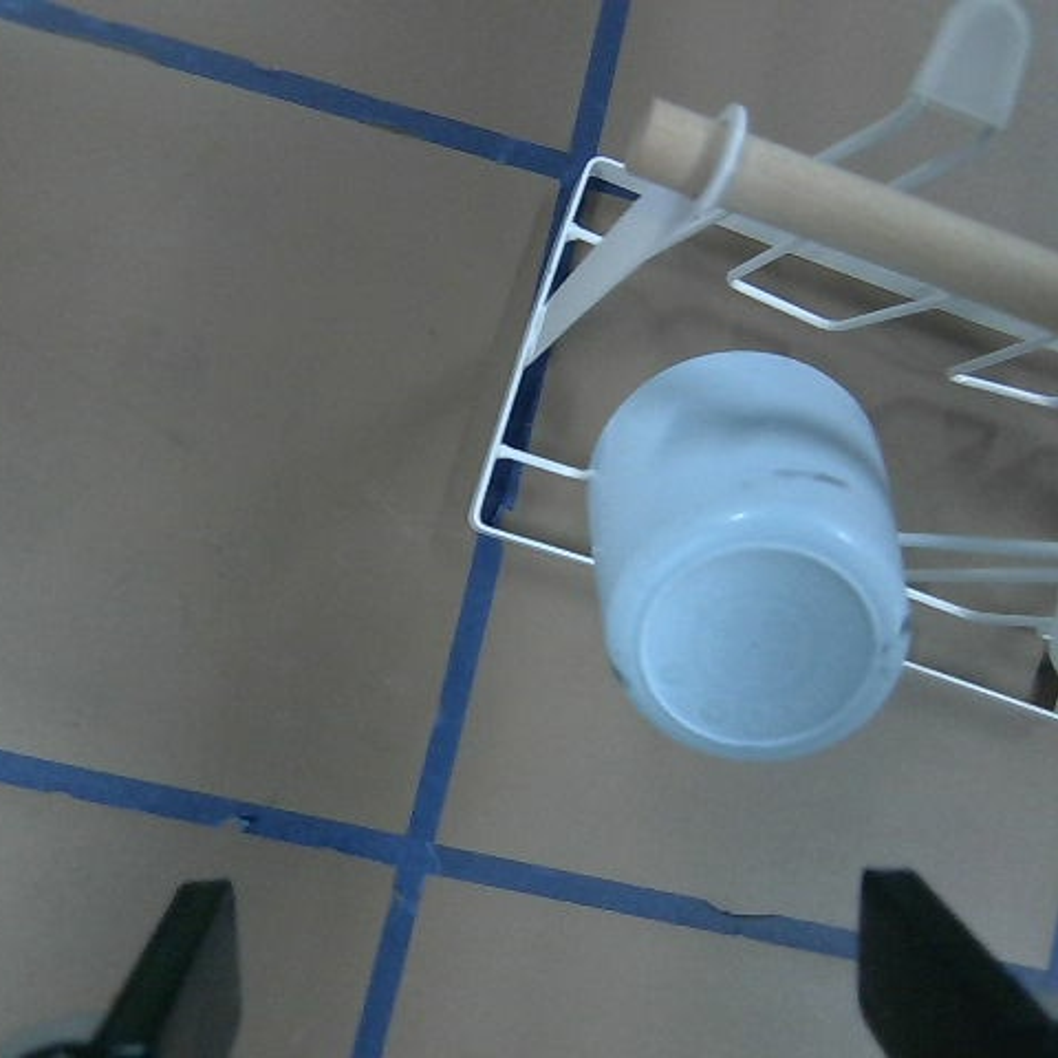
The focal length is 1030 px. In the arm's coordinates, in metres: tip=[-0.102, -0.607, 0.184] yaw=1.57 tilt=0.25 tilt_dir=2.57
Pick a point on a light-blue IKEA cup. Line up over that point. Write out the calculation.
Light-blue IKEA cup: at (748, 556)
Spot straight below the gripper: (430, 759)
Offset right in the picture ≈ 0.045 m
Offset up in the picture ≈ 0.054 m
Picture right, in the arm's axes = (cos(yaw), sin(yaw)) = (cos(1.57), sin(1.57)) = (0.001, 1.000)
Picture up, in the arm's axes = (-sin(yaw), cos(yaw)) = (-1.000, 0.001)
Move = offset right * picture right + offset up * picture up = 0.045 * (0.001, 1.000) + 0.054 * (-1.000, 0.001) = (-0.054, 0.045) m
Goal = tip + move = (-0.102, -0.607) + (-0.054, 0.045) = (-0.156, -0.562) m
Length of the move = sqrt((-0.054)^2 + 0.045^2) = 0.070 m
Lined up before the move (within 0.02 m)? 0.070 >= 0.02, so no
